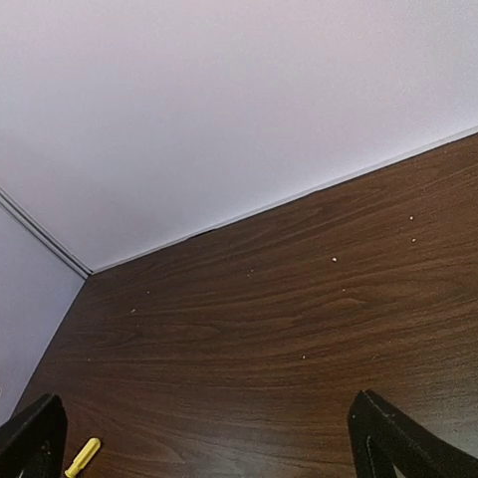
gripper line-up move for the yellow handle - left: 16.7 centimeters and down: 36.7 centimeters
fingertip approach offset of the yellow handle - 19.8 centimeters
